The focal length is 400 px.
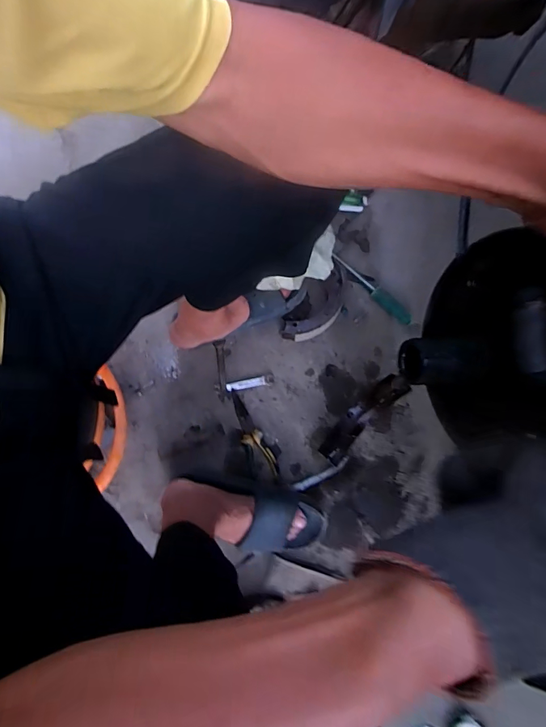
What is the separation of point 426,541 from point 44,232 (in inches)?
15.34

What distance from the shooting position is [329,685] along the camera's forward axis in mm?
181

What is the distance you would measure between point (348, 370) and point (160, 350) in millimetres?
379

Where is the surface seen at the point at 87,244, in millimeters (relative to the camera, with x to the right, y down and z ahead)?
(-188, -120, 379)

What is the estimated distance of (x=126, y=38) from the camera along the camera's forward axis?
0.660 feet

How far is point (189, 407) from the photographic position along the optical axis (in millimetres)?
766

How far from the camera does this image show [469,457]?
26.7 cm

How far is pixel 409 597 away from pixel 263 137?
28.8cm

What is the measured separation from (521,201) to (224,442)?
0.596m

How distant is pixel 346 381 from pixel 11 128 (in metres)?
0.869

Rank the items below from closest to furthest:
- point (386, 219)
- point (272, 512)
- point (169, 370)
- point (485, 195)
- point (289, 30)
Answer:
point (289, 30) → point (485, 195) → point (272, 512) → point (169, 370) → point (386, 219)

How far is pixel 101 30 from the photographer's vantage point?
19.1 centimetres

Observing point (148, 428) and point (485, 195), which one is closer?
point (485, 195)

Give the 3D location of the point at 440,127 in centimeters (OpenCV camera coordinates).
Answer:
(10.4, -15.2, 27.0)

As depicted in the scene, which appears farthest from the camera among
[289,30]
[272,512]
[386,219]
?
[386,219]

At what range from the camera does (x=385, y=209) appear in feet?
2.920

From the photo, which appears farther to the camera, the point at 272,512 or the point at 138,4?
the point at 272,512

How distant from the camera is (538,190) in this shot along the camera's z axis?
10.99 inches

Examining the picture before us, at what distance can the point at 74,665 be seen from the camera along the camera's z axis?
0.676ft

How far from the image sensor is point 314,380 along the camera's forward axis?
816 millimetres

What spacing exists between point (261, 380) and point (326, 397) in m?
0.130

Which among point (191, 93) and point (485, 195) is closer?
point (191, 93)

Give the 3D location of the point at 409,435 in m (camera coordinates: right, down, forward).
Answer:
(0.252, 0.135, 0.827)
